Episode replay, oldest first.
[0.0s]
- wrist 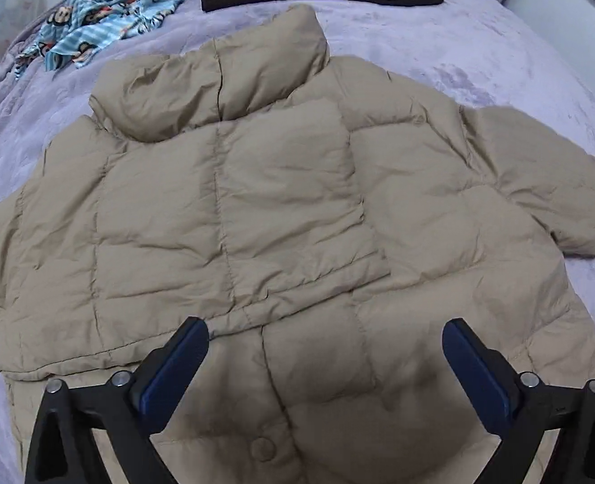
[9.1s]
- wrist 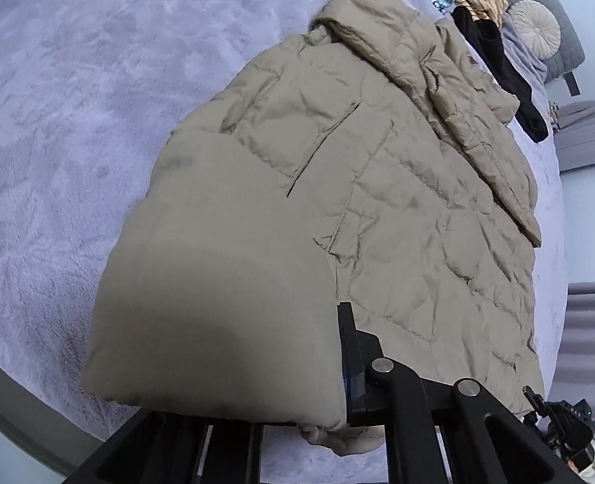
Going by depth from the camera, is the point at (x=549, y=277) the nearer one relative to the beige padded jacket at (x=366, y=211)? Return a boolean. false
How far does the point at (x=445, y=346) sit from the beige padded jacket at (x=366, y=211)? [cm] Best guess: 12.7 cm.
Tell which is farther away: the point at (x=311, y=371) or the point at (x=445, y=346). It would be the point at (x=445, y=346).
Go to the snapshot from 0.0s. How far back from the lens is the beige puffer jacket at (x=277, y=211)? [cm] Maybe 17.2 cm.
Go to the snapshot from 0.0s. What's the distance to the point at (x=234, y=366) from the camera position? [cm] 14.6 cm or so.
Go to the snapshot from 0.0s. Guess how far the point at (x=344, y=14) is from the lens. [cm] About 30.8 cm from the camera.
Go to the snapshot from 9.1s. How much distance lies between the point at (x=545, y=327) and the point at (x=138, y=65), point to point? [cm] Close to 91.8 cm.
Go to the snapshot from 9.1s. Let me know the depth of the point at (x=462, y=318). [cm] It's 20.7 cm away.
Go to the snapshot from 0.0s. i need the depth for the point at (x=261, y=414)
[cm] 13.6 cm from the camera.
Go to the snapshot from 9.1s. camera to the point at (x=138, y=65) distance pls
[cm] Estimated at 14.1 cm.
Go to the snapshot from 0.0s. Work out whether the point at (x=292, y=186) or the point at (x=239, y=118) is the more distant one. The point at (x=239, y=118) is deeper.
